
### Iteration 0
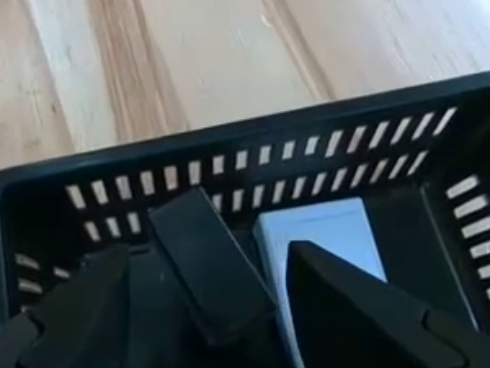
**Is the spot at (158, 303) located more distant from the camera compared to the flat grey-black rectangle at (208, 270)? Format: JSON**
{"value": true}

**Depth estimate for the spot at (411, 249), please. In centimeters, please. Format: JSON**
{"value_cm": 19.1}

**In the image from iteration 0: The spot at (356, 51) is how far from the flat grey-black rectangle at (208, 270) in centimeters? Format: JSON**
{"value_cm": 13.2}

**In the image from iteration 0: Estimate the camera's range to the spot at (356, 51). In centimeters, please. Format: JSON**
{"value_cm": 21.9}


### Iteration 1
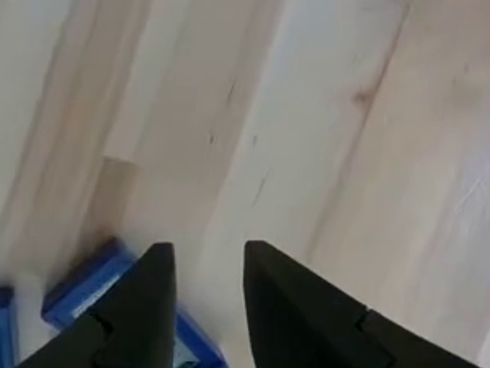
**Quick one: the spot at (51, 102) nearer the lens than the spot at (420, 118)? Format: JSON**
{"value": true}


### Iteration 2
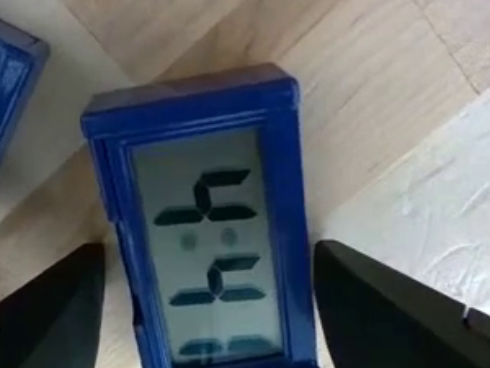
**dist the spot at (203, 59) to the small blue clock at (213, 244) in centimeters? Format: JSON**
{"value_cm": 3.4}


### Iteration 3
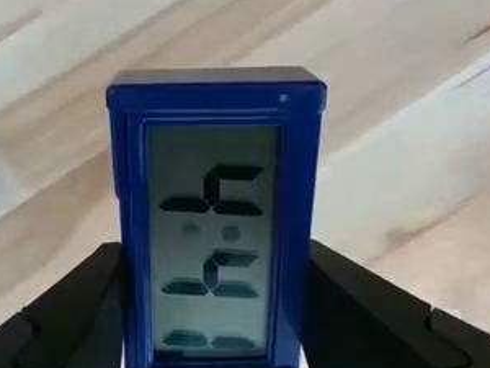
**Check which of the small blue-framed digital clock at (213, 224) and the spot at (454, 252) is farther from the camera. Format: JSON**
{"value": "spot at (454, 252)"}

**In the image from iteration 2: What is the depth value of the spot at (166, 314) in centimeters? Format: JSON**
{"value_cm": 10.2}

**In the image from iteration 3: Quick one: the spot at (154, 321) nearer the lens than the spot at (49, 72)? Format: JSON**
{"value": true}

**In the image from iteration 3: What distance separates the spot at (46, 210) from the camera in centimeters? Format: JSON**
{"value_cm": 16.8}

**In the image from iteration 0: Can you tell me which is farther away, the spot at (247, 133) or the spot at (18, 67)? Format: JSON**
{"value": "spot at (18, 67)"}

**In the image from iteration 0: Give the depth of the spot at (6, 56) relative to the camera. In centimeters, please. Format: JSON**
{"value_cm": 20.3}

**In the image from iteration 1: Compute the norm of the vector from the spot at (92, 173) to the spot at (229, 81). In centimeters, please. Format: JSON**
{"value_cm": 5.9}

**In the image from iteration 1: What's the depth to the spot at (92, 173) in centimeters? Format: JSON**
{"value_cm": 18.3}

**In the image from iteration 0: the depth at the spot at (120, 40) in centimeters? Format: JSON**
{"value_cm": 21.1}

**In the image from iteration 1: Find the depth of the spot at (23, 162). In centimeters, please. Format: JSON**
{"value_cm": 17.5}

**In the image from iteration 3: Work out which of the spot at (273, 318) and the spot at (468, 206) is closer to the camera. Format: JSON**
{"value": "spot at (273, 318)"}

